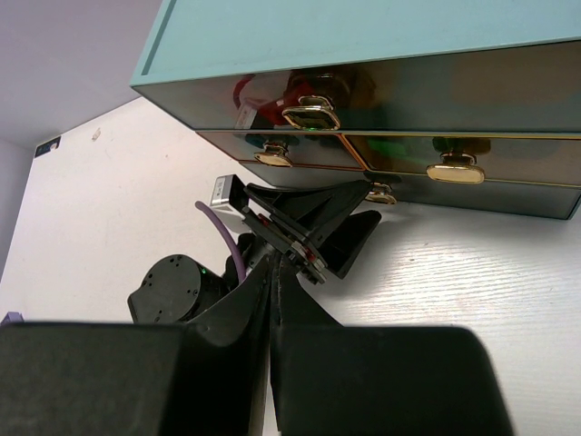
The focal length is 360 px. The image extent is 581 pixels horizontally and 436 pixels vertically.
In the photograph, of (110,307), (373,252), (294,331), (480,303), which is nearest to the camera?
(294,331)

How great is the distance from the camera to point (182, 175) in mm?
594

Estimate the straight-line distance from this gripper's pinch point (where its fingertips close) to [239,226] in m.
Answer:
0.265

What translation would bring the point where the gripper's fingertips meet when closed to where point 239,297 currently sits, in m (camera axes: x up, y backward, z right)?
(-0.004, 0.052, -0.008)

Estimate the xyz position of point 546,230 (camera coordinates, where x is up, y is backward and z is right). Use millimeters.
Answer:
(-6, -320, 233)

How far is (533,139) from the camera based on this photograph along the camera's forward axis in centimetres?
20.8

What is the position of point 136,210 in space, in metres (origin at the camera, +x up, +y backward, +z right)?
(0.023, -0.628, -0.274)

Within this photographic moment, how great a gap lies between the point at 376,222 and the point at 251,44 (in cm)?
21.4

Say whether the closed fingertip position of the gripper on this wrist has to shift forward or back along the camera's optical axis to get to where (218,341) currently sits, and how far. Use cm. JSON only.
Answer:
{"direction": "back", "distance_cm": 10.8}

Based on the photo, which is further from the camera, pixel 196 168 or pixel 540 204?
pixel 196 168

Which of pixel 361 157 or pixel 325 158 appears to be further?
pixel 325 158

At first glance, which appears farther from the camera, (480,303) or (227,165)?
(227,165)

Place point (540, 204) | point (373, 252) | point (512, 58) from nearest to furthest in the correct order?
point (512, 58), point (540, 204), point (373, 252)

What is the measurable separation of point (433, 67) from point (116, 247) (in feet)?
1.968

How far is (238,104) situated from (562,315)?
0.320 meters

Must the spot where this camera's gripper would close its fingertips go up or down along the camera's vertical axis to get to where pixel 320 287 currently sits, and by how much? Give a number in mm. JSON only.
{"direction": "down", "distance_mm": 58}

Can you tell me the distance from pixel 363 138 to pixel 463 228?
0.527ft

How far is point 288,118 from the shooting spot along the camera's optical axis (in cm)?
25.6

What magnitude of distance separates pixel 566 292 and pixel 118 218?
2.151ft

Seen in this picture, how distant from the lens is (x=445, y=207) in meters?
0.370

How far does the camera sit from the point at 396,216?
15.50 inches

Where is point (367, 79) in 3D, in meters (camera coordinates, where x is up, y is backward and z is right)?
(0.081, -0.200, 0.043)

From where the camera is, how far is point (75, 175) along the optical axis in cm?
77.2

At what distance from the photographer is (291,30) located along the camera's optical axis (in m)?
0.222

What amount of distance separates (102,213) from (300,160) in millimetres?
495

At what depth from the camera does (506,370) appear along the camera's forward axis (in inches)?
11.96

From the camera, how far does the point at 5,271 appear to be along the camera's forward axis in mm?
804
